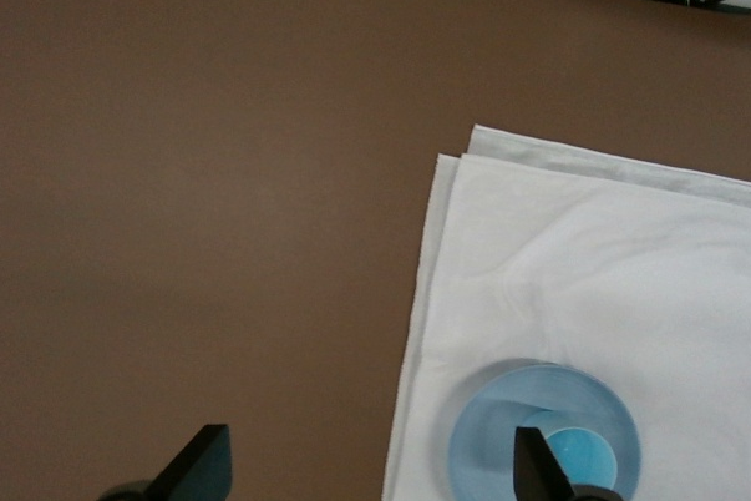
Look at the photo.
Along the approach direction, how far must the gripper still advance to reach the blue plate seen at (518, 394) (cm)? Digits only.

32.0

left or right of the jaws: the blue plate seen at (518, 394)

right

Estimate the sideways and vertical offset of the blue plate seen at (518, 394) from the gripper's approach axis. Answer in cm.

12.8 right, 9.1 down

